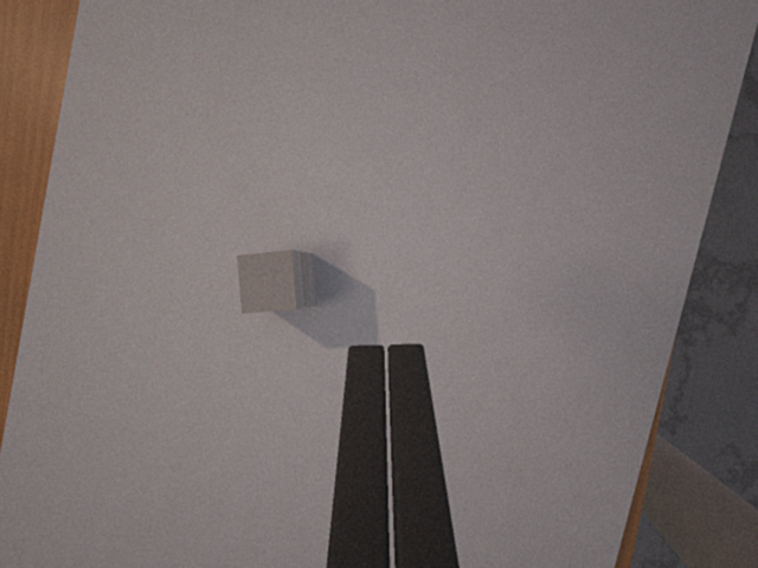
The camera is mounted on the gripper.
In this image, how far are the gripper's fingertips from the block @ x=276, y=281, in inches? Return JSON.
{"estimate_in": 3.3}
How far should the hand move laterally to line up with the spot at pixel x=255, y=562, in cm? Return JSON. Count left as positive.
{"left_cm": 6.4}
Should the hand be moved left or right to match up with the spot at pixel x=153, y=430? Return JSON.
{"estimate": "left"}
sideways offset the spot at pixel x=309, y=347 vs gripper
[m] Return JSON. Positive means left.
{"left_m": 0.035}
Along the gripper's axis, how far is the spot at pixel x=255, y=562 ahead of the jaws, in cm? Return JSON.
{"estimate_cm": 2.5}
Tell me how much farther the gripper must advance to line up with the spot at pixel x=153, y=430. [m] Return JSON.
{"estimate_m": 0.066}
